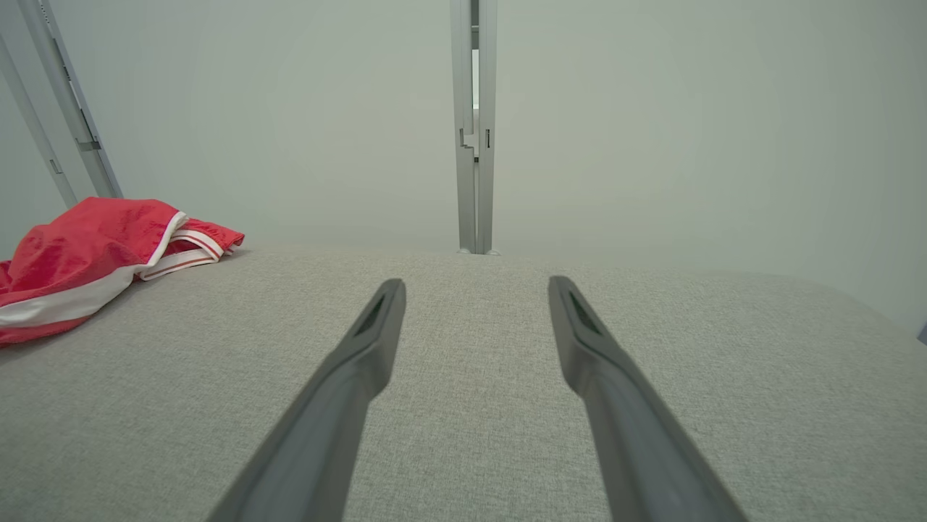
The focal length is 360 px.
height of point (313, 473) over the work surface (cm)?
Approximately 16.1 cm
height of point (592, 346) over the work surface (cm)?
Approximately 16.1 cm
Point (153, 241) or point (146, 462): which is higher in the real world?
Point (153, 241)
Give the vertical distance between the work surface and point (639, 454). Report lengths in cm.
Approximately 16.0 cm
